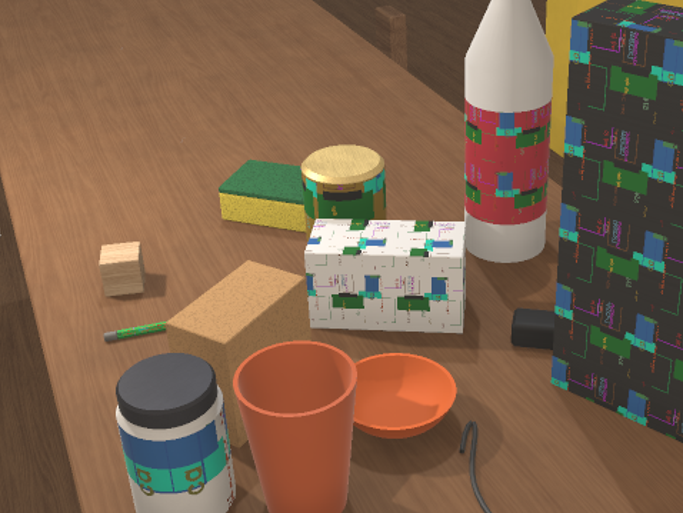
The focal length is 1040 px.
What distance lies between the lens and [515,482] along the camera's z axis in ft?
2.340

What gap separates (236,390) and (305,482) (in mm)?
74

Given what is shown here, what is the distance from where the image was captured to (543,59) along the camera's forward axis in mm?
873

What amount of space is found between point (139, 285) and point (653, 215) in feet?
1.563

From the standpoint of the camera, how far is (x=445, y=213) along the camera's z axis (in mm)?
1049

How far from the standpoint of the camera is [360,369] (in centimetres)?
79.6

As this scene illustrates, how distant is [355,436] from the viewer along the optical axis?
0.763 metres

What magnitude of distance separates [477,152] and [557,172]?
70.15 inches

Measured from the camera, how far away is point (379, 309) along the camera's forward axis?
2.841 feet

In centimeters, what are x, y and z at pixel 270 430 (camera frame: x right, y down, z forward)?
(-4.3, 10.6, 63.5)

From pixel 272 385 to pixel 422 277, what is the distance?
0.652 ft

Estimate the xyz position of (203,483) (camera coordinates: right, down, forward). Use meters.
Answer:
(-0.089, 0.146, 0.668)

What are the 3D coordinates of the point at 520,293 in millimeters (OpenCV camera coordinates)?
(158, 33, 915)

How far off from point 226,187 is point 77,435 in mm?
340

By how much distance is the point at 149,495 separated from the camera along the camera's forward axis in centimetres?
66.9

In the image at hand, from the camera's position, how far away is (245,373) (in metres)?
0.672

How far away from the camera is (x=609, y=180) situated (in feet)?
2.253
